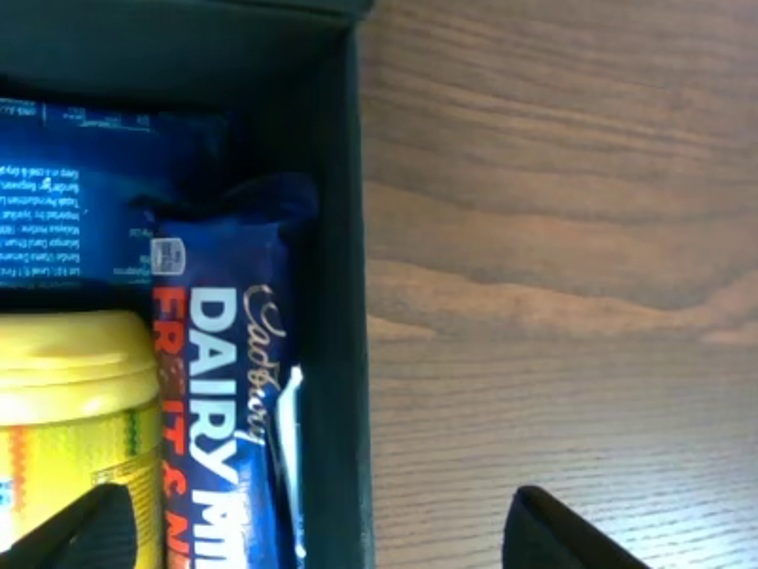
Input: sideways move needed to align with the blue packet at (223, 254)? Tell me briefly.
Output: Maybe 1.9 cm left.
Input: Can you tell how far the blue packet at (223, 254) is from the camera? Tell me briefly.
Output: I'd estimate 13.2 cm.
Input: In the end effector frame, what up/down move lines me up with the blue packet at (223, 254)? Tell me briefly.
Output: 2.3 cm up relative to the gripper axis.
